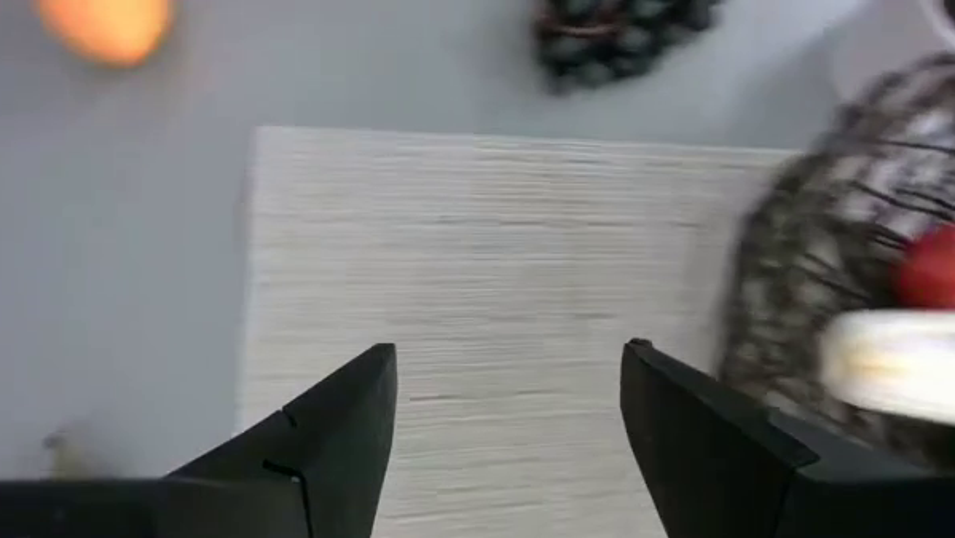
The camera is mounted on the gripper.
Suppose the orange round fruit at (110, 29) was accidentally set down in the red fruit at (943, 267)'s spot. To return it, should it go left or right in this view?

Left.

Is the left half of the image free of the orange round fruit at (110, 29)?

No.

